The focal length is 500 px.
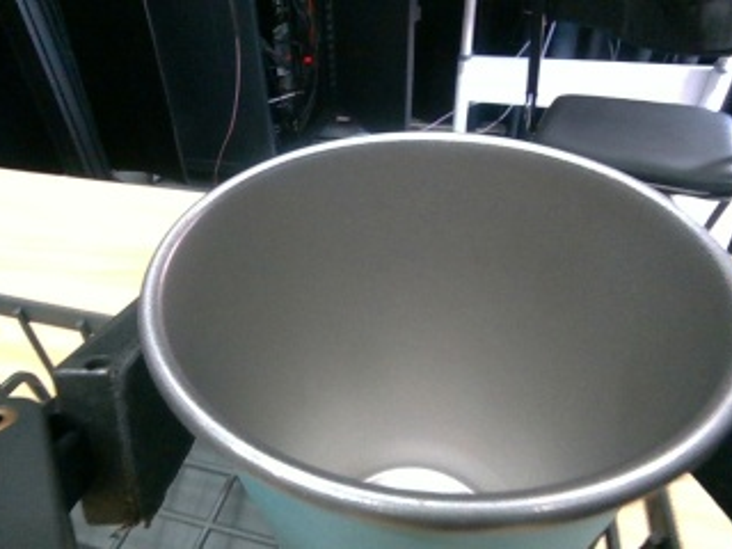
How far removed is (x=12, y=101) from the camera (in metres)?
1.232

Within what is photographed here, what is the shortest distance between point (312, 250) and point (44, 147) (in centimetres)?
153.5

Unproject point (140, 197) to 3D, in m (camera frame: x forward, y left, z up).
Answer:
(0.454, 0.206, 0.070)

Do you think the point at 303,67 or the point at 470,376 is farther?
the point at 303,67

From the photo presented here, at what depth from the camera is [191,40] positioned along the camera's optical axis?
49.45 inches

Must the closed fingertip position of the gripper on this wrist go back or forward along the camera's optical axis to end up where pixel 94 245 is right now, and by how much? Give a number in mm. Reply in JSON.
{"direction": "forward", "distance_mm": 281}

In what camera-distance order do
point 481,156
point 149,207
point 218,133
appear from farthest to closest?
point 218,133 > point 149,207 > point 481,156

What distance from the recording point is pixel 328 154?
102 mm

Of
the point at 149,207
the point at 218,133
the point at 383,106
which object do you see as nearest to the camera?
the point at 149,207

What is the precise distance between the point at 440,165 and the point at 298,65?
1.818 meters

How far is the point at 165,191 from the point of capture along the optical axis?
0.464m

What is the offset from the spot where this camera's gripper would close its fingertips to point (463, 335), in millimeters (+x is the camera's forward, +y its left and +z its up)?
(14, -16, -9)

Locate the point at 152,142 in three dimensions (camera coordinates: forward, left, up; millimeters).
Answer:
(1417, 610, 376)

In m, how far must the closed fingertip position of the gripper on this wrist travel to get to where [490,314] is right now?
0.023

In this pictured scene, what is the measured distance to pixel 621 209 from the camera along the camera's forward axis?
0.091m

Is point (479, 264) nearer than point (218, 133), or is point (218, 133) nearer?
point (479, 264)

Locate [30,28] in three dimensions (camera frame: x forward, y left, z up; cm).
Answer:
(112.9, 76.5, 56.2)

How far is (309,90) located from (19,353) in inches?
67.02

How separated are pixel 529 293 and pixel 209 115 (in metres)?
1.430

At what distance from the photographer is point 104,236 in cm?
40.3

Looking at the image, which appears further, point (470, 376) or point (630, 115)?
point (630, 115)

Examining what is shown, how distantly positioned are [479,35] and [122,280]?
174.0 cm

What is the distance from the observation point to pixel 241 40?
4.113 ft

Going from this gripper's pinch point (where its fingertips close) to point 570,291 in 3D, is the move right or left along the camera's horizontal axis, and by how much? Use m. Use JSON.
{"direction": "right", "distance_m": 0.033}

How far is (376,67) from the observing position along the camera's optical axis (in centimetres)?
162.4

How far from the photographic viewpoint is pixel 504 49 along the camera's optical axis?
70.09 inches

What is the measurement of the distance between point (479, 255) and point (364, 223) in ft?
0.091
